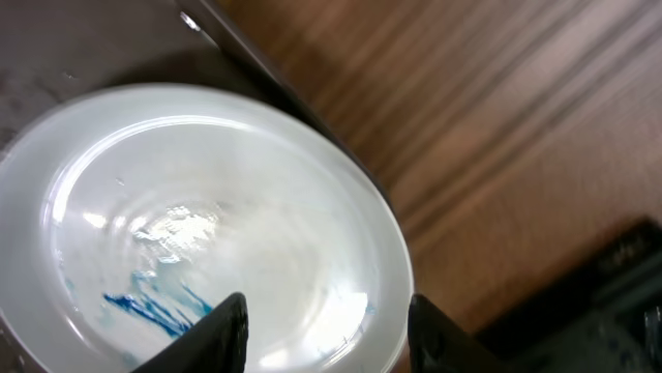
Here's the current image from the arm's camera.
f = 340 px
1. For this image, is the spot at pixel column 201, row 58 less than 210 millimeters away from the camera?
Yes.
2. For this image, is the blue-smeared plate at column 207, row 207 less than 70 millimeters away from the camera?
No.
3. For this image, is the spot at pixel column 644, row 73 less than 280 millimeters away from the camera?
Yes.
